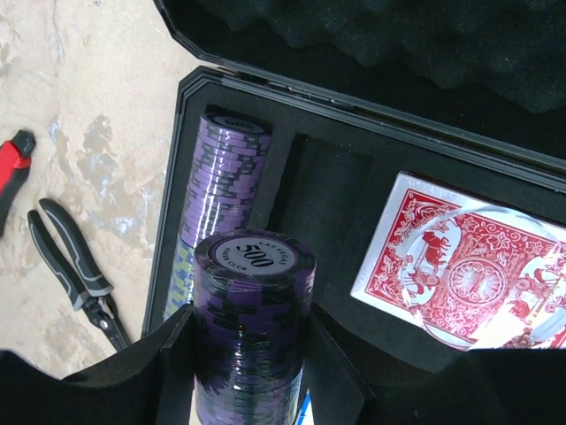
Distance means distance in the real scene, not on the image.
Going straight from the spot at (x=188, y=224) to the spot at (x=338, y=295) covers 3.5 inches.
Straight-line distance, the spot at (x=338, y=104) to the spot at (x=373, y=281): 3.3 inches.
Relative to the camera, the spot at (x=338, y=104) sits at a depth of 6.9 inches.
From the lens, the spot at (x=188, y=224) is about 8.1 inches away.
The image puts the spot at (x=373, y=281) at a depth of 7.3 inches.
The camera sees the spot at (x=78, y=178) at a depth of 12.6 inches.
